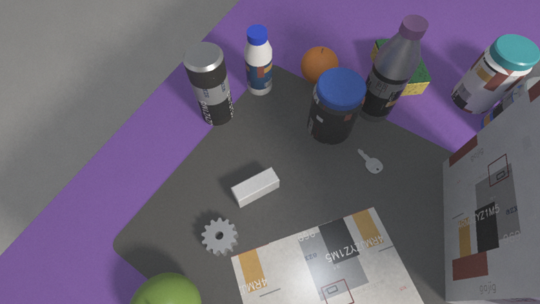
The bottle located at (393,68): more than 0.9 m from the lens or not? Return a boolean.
False
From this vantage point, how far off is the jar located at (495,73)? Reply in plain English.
0.425 m.
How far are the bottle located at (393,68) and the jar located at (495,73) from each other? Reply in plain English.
My estimate is 0.161 m.
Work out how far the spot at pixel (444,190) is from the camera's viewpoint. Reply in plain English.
0.437 m.
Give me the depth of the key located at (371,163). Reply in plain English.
Around 0.459 m.
